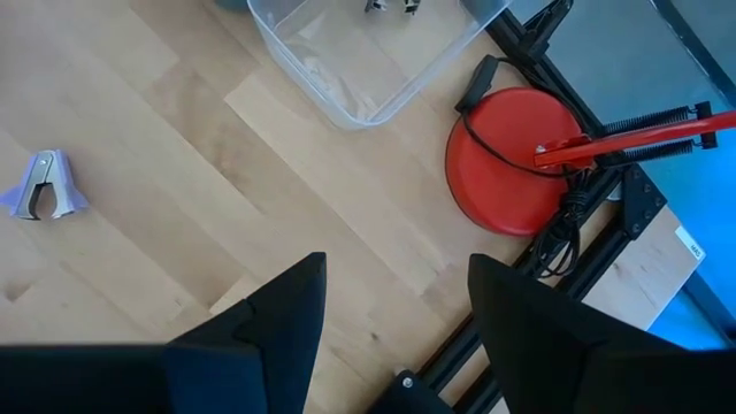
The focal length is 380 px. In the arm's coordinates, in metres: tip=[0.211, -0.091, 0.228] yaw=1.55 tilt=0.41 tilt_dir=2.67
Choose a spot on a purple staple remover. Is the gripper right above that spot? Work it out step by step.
Purple staple remover: pixel (47, 171)
Going straight down, the gripper lands at: (328, 227)
Error right in the picture ≈ -0.221 m
Error up in the picture ≈ 0.045 m
Picture right, in the arm's axes = (cos(yaw), sin(yaw)) = (cos(1.55), sin(1.55)) = (0.021, 1.000)
Picture up, in the arm's axes = (-sin(yaw), cos(yaw)) = (-1.000, 0.021)
Move = error right · picture right + error up · picture up = -0.221 · (0.021, 1.000) + 0.045 · (-1.000, 0.021) = (-0.050, -0.220) m
Target = tip + move = (0.211, -0.091) + (-0.050, -0.220) = (0.161, -0.311) m
Distance to move = √((-0.050)² + (-0.220)²) = 0.226 m
Lined up (within 0.02 m)? 0.226 ≥ 0.02, so no
